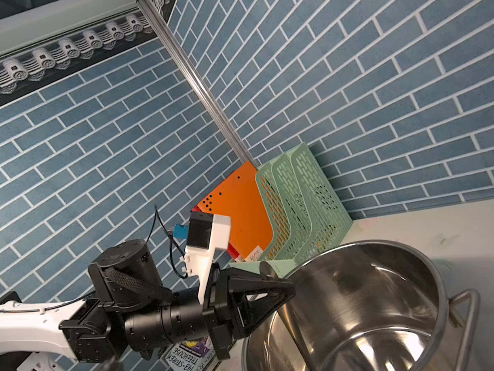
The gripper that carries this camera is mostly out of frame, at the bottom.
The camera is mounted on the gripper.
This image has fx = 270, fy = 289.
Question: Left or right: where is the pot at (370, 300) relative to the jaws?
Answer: right

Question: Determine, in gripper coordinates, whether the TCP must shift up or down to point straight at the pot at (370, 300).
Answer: down

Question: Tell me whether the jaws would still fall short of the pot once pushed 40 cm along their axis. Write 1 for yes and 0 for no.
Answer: 0

